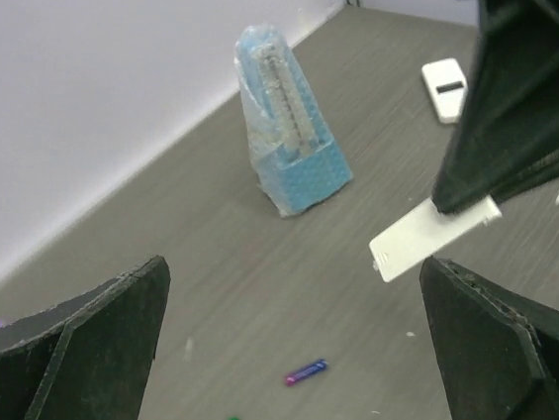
<question>Is it more than 90 centimeters from the camera to the spot at x=52, y=53? (yes/no)</question>
<answer>No</answer>
<question>Where along the depth axis is the spot at x=19, y=348, counting from the camera in cm? Just the number.</question>
<answer>7.6</answer>
<question>What depth would a depth sensor at the camera report for the spot at x=211, y=211 in cm? Just the number.</question>
<answer>61.0</answer>
<question>distance from the spot at x=458, y=356 to the spot at x=444, y=58 in cm? Just the number.</question>
<answer>66.5</answer>
<question>What is the true 3D distance from the spot at x=551, y=409 to the spot at x=101, y=140 in cm? Just the number.</question>
<answer>71.4</answer>
<question>Find the distance between the spot at x=551, y=409 and the camera. (Unit: cm) Just the number.</question>
<answer>7.1</answer>
<question>In this picture, how far from the camera is the spot at x=101, y=140 in cm? Just the number.</question>
<answer>69.0</answer>
<question>When you look at this picture and think about how far things are from the camera, which would you say is nearer, the spot at x=458, y=356 or the spot at x=444, y=58?</question>
<answer>spot at x=458, y=356</answer>
